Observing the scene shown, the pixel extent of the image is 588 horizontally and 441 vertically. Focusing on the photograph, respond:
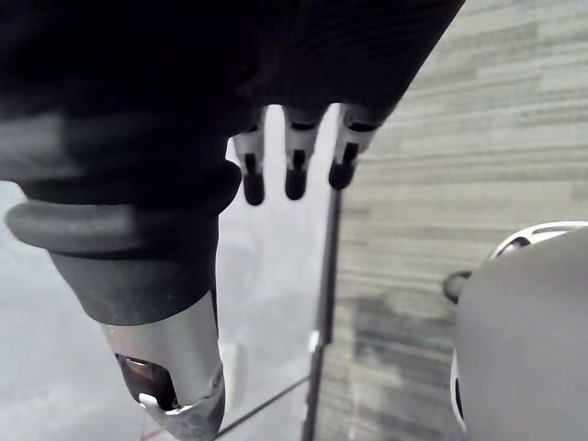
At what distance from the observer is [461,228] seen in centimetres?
52.0

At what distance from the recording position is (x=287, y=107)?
8.6 cm

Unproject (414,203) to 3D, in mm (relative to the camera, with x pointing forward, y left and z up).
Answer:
(566, -261, 57)

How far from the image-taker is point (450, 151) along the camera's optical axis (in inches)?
21.61

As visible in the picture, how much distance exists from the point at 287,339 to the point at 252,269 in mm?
172

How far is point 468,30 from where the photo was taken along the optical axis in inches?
22.22

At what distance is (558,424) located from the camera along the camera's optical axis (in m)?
0.124

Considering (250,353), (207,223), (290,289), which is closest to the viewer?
(207,223)

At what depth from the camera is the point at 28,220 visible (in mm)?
48

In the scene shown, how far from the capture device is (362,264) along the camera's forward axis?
600mm

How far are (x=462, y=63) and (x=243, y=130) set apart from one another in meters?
0.697

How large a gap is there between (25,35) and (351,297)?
0.616 meters

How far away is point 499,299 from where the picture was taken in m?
0.177

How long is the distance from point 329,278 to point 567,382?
0.496 metres

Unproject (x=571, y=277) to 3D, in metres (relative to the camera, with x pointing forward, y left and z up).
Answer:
(0.143, -0.149, -0.025)

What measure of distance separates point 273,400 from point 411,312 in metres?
0.301

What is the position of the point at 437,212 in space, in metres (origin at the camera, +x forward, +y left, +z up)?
(0.543, -0.295, 0.036)

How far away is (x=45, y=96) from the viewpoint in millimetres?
37

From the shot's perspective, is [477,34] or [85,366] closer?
[85,366]

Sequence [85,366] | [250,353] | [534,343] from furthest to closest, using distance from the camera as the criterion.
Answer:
[250,353], [85,366], [534,343]

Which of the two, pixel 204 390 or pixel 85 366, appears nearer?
pixel 204 390

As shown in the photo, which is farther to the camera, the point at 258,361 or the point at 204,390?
the point at 258,361
